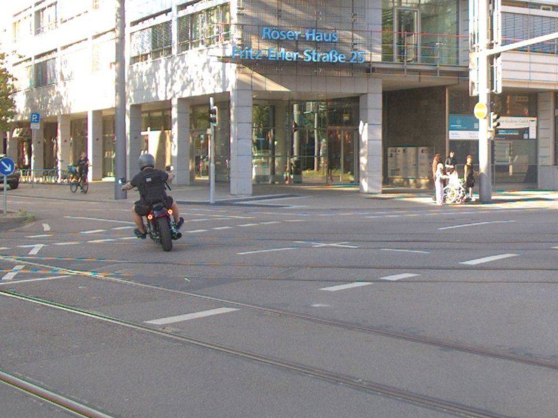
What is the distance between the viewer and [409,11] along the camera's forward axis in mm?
37190

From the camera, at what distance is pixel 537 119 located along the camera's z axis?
41.0 meters

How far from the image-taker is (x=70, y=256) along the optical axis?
1398 cm

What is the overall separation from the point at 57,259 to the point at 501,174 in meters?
29.6

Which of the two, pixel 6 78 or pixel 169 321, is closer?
pixel 169 321

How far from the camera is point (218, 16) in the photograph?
37385mm

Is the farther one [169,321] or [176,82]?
[176,82]

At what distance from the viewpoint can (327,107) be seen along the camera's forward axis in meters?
41.9

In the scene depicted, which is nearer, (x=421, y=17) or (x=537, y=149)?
(x=421, y=17)

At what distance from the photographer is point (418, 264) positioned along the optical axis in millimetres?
12496

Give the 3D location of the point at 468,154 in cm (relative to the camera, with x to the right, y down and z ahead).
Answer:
(721, -198, 3455)

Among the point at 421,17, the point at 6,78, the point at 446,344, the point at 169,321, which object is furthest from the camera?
the point at 6,78

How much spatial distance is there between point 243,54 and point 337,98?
860 centimetres

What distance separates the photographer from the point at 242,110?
3569cm

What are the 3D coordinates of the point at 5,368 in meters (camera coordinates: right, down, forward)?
(-1.88, 1.04, 6.72)

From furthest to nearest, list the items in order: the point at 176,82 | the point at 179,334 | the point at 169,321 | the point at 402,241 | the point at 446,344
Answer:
1. the point at 176,82
2. the point at 402,241
3. the point at 169,321
4. the point at 179,334
5. the point at 446,344

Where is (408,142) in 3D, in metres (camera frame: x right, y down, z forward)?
(5.90, -2.89, 41.65)

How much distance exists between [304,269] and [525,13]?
94.7ft

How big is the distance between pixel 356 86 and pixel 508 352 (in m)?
30.4

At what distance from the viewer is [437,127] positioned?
39.7 metres

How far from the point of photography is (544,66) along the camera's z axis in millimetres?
38262

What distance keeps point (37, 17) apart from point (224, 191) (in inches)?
1177

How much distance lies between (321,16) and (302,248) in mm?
22932
